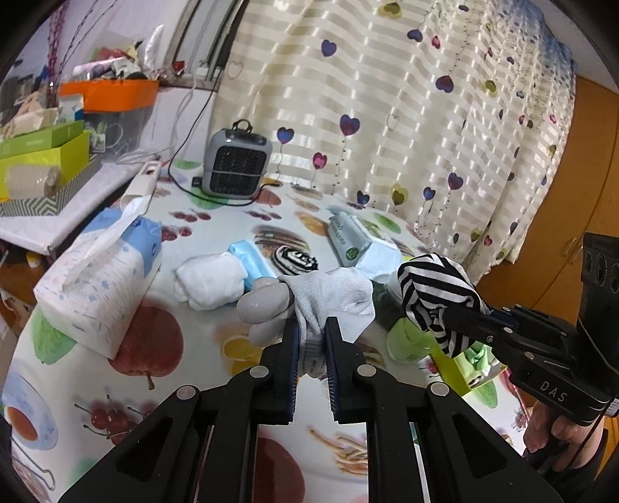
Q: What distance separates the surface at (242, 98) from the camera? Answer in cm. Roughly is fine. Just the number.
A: 46
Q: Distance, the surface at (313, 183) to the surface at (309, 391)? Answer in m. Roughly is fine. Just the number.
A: 0.58
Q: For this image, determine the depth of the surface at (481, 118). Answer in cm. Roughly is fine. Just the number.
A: 56
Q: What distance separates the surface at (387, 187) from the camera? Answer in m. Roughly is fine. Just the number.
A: 0.74
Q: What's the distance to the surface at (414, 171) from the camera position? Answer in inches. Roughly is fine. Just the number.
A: 27
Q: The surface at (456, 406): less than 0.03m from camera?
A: Nope
